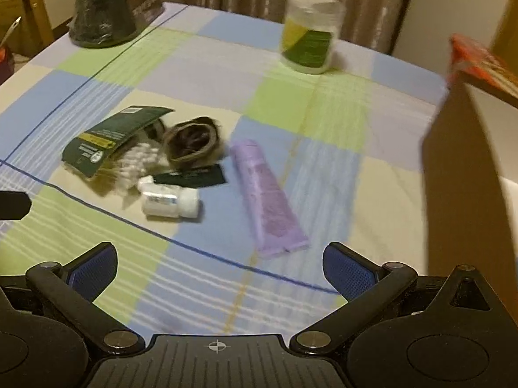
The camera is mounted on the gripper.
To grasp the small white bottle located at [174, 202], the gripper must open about 27 mm.
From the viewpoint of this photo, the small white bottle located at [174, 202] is 268 mm away.
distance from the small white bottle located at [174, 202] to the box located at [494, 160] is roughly 259 mm
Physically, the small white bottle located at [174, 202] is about 48 mm in length.
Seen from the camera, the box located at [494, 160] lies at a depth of 179 mm.
